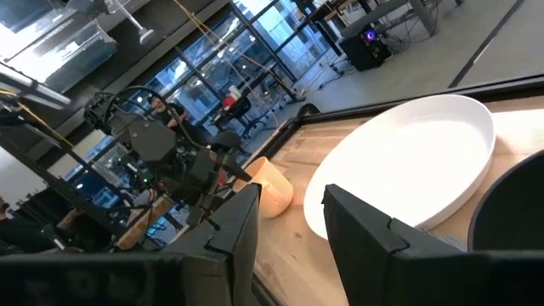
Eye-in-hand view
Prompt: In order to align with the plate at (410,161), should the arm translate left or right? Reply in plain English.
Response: Right, no doubt.

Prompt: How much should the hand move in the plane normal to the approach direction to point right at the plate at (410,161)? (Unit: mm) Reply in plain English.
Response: It's 176 mm right and 85 mm down.

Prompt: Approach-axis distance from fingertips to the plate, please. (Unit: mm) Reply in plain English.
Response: Something like 244 mm.

